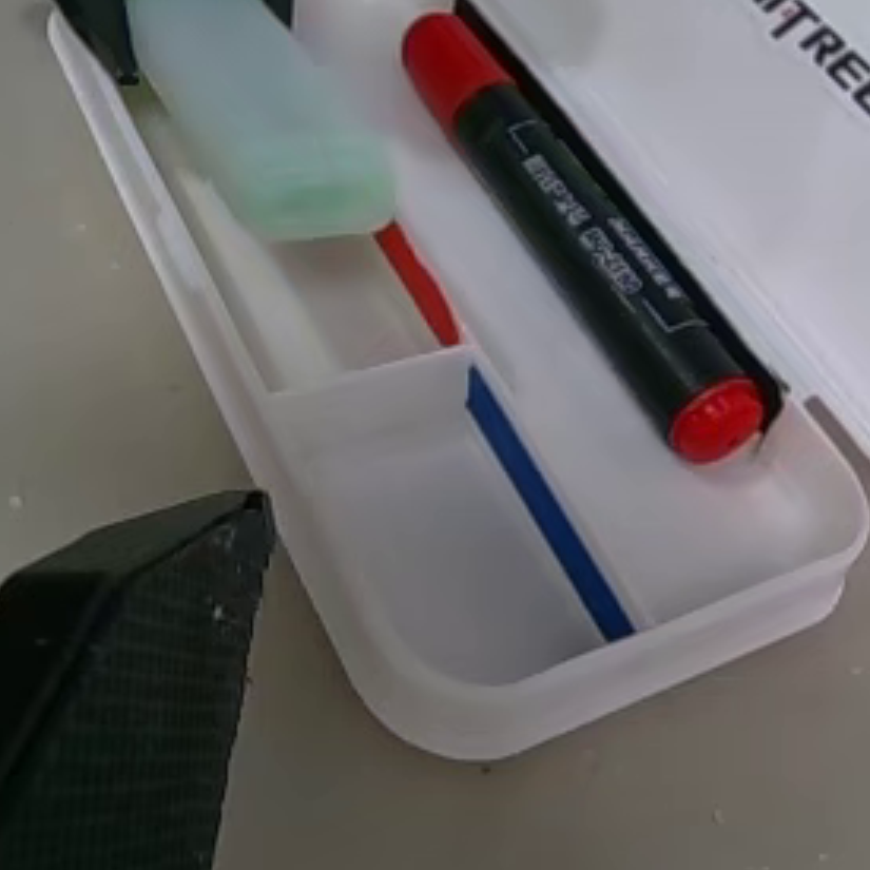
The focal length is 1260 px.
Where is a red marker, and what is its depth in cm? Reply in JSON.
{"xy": [599, 261], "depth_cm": 23.8}
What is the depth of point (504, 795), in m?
0.179
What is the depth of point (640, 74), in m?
0.271
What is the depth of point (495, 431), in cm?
22.0
